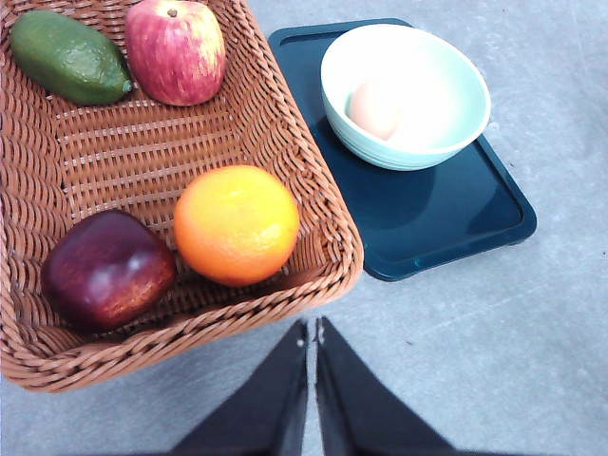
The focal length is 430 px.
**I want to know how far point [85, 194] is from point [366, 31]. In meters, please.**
0.255 meters

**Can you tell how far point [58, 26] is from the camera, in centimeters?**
29.7 centimeters

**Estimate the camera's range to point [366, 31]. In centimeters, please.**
36.6 centimeters

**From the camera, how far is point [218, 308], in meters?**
0.274 meters

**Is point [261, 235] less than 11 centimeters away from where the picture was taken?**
Nope

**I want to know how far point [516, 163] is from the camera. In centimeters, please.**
40.6 centimeters

